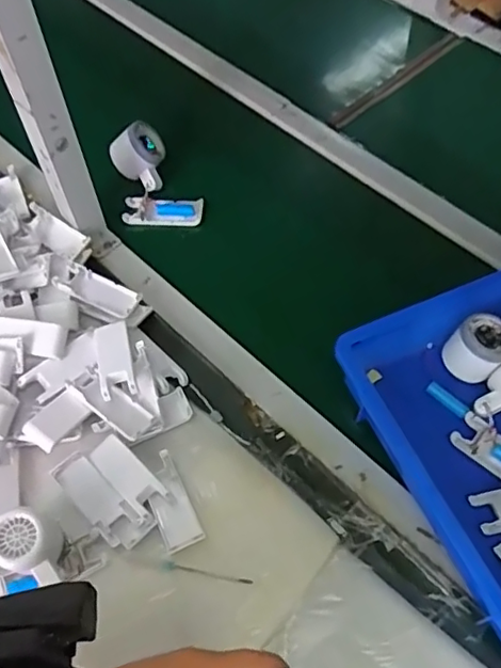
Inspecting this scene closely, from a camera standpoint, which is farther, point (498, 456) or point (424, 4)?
point (424, 4)

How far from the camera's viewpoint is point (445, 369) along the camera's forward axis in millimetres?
651

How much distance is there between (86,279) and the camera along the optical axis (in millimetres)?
723

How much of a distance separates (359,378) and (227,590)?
250 mm

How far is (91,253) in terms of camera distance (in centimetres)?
74.8

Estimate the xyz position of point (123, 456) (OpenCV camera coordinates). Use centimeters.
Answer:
(-13.4, 12.9, 60.5)

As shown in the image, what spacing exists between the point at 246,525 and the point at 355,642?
144 mm

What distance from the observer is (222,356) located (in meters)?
0.686

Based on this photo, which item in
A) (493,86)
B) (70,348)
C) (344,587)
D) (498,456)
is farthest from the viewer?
(493,86)

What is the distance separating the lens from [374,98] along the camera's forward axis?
0.945 meters

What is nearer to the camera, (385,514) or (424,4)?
(385,514)

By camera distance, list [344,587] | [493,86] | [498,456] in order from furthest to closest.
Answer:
[493,86], [498,456], [344,587]

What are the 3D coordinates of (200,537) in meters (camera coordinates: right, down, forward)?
(-0.047, 0.195, 0.543)

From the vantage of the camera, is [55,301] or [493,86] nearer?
[55,301]

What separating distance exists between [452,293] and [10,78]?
1.614 ft

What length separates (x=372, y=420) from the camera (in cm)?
60.7

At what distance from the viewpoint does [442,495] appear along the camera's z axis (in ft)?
1.916

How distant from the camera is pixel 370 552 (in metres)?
0.552

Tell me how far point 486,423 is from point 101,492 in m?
0.402

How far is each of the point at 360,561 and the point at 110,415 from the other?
29.5 cm

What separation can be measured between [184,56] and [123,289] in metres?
0.465

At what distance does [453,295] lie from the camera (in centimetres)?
64.5

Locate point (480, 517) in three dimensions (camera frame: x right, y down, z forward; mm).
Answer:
(223, 179, 565)
